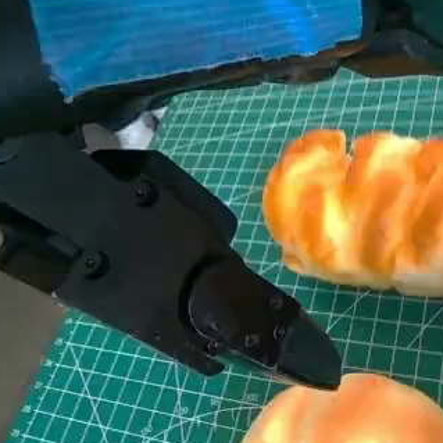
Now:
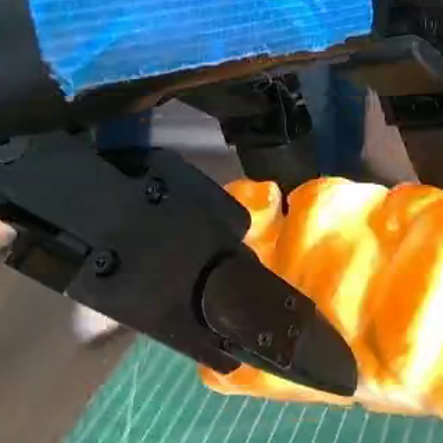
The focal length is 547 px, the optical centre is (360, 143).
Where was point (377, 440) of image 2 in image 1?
hidden
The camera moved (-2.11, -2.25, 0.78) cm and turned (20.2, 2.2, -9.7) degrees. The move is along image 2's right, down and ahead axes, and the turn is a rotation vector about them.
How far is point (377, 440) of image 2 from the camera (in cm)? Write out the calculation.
In image 1: hidden, so can't triangulate
Depth by eye ≈ 22.9 cm
